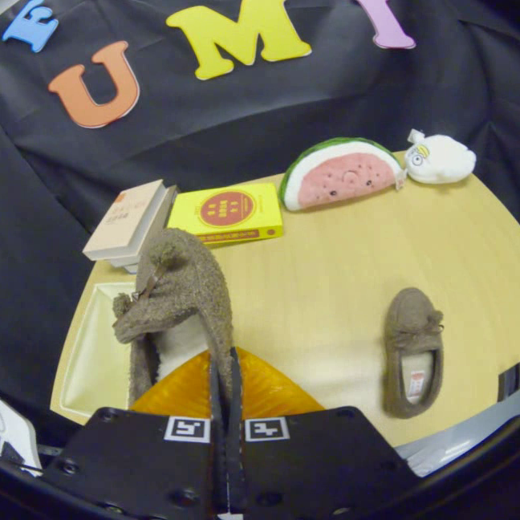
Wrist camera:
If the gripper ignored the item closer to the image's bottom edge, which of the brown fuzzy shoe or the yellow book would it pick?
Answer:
the yellow book
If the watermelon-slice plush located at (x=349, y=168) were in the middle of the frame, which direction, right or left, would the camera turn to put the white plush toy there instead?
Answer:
right
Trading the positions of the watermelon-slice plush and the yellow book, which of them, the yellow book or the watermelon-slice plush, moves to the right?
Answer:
the yellow book
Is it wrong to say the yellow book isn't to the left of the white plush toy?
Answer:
yes
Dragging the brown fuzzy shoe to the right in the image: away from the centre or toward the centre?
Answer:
away from the centre
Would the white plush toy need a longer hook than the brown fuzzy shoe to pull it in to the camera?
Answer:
yes
